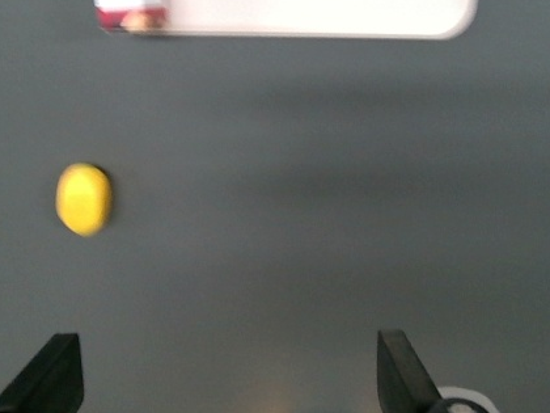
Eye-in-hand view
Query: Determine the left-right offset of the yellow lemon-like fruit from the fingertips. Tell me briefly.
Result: Something like 18.0cm to the left.
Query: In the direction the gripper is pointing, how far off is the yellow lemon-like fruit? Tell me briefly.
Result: 38.5cm forward.
